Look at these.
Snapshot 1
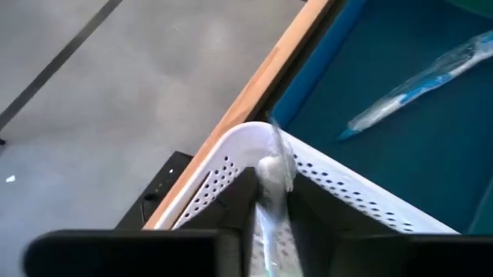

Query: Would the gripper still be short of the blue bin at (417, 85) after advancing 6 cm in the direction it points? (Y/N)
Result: Y
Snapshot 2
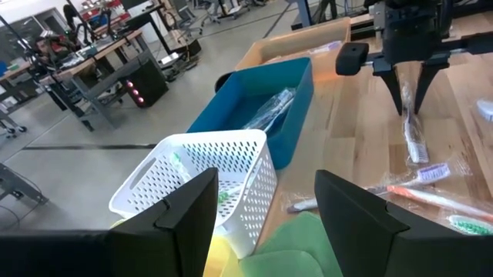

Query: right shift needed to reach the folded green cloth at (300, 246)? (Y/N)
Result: Y
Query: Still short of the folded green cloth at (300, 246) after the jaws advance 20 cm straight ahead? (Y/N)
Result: N
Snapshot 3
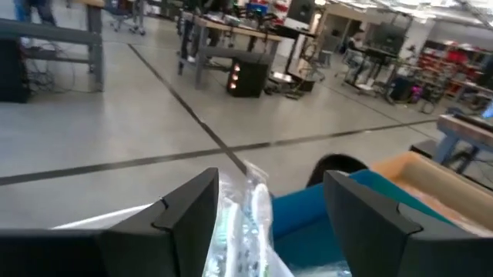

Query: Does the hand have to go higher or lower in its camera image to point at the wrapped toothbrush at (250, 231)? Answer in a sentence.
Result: In this camera frame, the fingers aim at the wrapped toothbrush at (250, 231) once they move down.
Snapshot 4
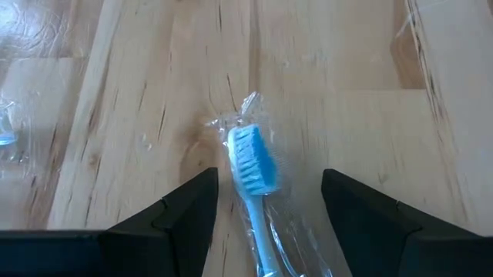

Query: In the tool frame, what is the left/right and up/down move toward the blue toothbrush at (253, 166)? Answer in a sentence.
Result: To face the blue toothbrush at (253, 166) head-on, the hand should translate 1 cm to the left and 1 cm up.
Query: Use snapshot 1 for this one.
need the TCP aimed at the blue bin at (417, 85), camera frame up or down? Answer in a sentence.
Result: For pointing at the blue bin at (417, 85), the required shift in the wrist image is up.
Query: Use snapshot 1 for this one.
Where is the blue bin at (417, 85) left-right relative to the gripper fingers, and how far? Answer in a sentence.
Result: For the fingers to line up with the blue bin at (417, 85), the hand should shift 14 cm to the right.
